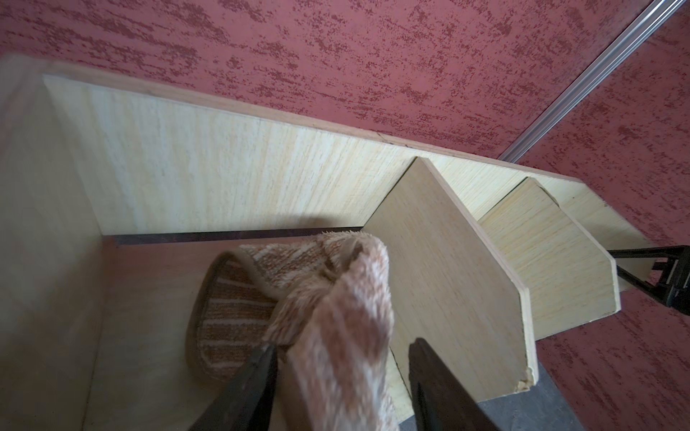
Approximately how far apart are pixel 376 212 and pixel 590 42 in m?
0.675

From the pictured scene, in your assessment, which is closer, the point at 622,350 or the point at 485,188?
the point at 485,188

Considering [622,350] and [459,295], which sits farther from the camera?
[622,350]

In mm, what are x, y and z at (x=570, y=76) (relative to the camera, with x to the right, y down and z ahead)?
(543, -307, 576)

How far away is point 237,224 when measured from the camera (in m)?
0.168

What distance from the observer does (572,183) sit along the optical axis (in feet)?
1.140

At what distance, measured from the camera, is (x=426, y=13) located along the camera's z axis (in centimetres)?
34.8

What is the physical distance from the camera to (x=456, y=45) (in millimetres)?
405

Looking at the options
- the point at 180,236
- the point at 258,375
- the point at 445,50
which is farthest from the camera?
the point at 445,50

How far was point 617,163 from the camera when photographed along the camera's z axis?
558 millimetres

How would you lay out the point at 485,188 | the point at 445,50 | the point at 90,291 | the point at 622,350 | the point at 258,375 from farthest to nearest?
the point at 622,350 → the point at 445,50 → the point at 485,188 → the point at 90,291 → the point at 258,375

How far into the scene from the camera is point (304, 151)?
0.142 m

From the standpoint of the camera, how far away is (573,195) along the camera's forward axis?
383 millimetres

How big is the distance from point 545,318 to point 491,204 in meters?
0.126

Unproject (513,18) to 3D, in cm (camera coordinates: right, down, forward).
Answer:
(28.5, -30.6, 40.3)

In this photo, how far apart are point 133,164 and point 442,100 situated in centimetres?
52.0

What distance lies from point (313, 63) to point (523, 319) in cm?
36.4

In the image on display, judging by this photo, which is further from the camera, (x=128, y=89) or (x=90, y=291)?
(x=90, y=291)

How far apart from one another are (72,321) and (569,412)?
89.3 cm

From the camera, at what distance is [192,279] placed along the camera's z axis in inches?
6.55

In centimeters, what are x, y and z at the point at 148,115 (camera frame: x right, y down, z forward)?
(-8.1, -3.9, 10.1)

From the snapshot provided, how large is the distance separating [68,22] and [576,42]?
32.12 inches

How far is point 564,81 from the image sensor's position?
58.4 centimetres
